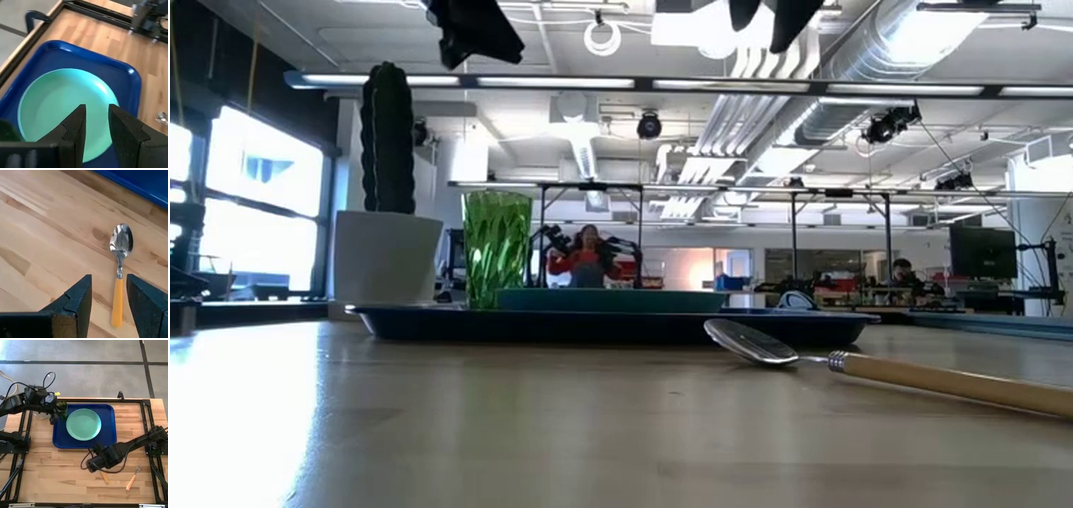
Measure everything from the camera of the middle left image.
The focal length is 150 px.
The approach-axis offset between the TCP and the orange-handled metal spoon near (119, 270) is 6 inches.
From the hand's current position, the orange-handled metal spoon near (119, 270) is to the right.
